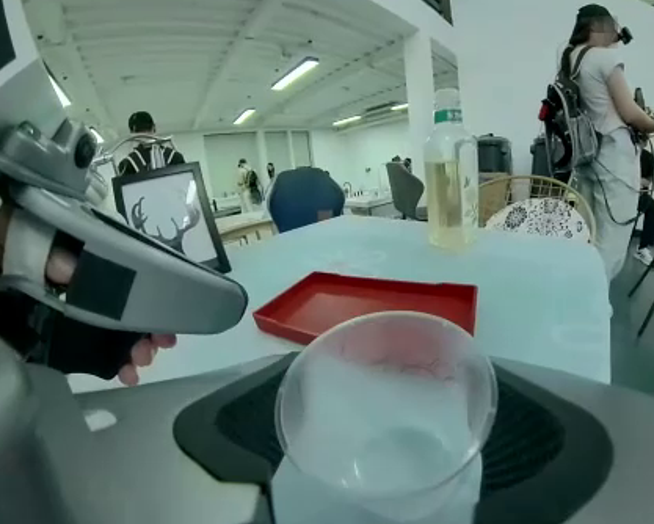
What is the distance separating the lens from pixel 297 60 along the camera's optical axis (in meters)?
2.882

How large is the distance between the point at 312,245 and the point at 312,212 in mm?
834

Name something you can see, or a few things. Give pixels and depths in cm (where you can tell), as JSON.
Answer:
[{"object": "cup", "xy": [380, 477]}, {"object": "tray", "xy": [369, 305], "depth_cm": 23.0}]

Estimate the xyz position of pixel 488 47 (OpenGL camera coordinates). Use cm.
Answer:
(174.0, 255.9, -172.6)

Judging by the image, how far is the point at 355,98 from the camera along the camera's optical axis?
14.122 feet

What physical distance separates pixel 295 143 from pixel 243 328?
5.359 meters

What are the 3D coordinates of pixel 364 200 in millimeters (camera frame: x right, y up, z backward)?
(321, 551, -2050)

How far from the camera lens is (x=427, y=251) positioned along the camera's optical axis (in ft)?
1.098

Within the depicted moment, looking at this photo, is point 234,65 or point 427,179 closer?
point 427,179

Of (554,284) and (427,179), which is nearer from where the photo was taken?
(554,284)

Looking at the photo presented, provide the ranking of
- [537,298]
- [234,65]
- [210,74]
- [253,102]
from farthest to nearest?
[253,102] → [210,74] → [234,65] → [537,298]

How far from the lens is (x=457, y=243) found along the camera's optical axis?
316 millimetres

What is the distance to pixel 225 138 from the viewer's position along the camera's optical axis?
16.715 feet

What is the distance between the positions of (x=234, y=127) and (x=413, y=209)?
206.41 inches

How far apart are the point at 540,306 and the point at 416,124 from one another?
2.606 metres

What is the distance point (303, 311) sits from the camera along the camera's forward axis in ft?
0.807

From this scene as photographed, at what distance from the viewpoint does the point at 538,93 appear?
58.75 inches

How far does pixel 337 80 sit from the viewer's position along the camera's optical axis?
341.8 cm
